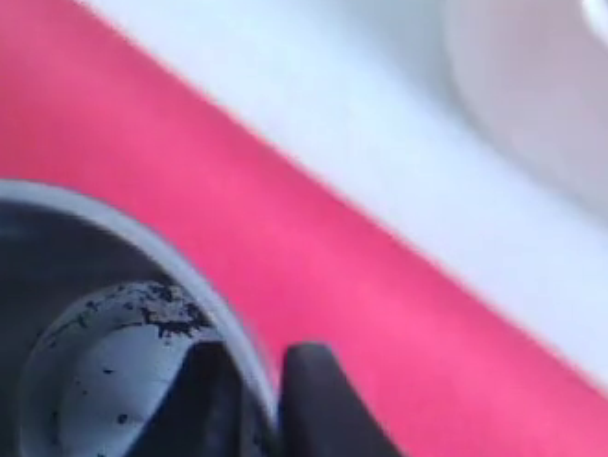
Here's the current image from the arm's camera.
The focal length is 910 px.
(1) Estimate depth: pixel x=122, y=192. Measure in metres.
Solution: Close to 0.250 metres.
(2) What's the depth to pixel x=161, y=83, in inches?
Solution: It's about 10.0 inches away.
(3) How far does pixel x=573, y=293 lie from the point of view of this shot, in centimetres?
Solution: 24.9 centimetres or so.
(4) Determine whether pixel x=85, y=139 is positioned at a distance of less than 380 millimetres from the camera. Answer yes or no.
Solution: yes
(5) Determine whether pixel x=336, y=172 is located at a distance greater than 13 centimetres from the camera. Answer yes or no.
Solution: yes
